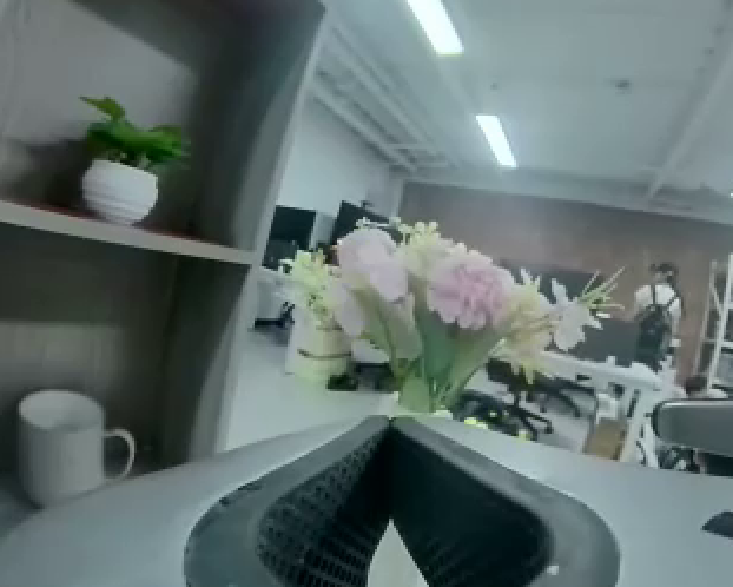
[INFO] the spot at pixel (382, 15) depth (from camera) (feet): 7.1
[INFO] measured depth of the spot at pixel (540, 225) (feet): 14.3
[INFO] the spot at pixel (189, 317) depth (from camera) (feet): 1.2
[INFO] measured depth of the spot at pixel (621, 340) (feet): 5.4
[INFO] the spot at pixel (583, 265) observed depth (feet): 13.3
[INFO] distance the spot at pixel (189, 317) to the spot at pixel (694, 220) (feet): 17.0
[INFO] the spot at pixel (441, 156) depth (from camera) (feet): 15.4
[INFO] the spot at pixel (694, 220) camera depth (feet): 10.9
